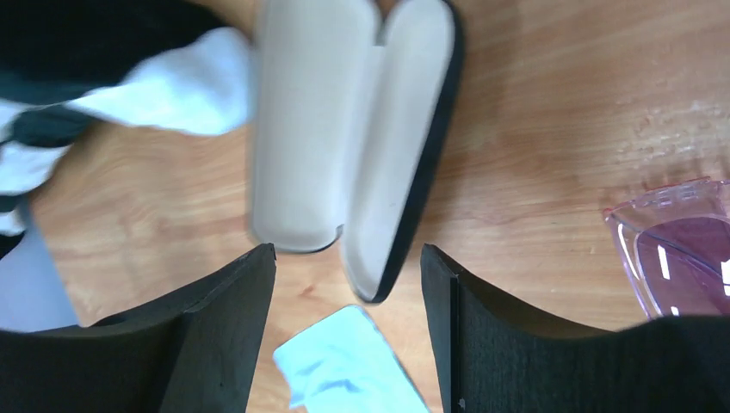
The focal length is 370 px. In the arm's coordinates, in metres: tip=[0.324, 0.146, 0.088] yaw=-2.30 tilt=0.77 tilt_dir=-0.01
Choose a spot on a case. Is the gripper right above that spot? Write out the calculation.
Case: at (358, 72)
Going straight down, the gripper lands at: (425, 202)
Error right in the image ≈ -0.039 m
Error up in the image ≈ 0.071 m
Image right, in the arm's axes = (cos(yaw), sin(yaw)) = (cos(-2.30), sin(-2.30)) = (-0.666, -0.746)
Image up, in the arm's axes = (-sin(yaw), cos(yaw)) = (0.746, -0.666)
Move = error right × image right + error up × image up = -0.039 × (-0.666, -0.746) + 0.071 × (0.746, -0.666) = (0.079, -0.018) m
Goal = tip + move = (0.324, 0.146) + (0.079, -0.018) = (0.403, 0.128) m
Distance to move = √(0.079² + (-0.018)²) = 0.081 m
Lined up (within 0.02 m)? 0.081 ≥ 0.02, so no
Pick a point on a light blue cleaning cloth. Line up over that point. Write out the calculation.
Light blue cleaning cloth: at (338, 365)
Going straight down, the gripper lands at: (425, 202)
Error right in the image ≈ -0.066 m
Error up in the image ≈ -0.148 m
Image right, in the arm's axes = (cos(yaw), sin(yaw)) = (cos(-2.30), sin(-2.30)) = (-0.666, -0.746)
Image up, in the arm's axes = (-sin(yaw), cos(yaw)) = (0.746, -0.666)
Move = error right × image right + error up × image up = -0.066 × (-0.666, -0.746) + (-0.148) × (0.746, -0.666) = (-0.066, 0.148) m
Goal = tip + move = (0.324, 0.146) + (-0.066, 0.148) = (0.258, 0.294) m
Distance to move = √((-0.066)² + 0.148²) = 0.162 m
Lined up already (within 0.02 m)? 0.162 ≥ 0.02, so no
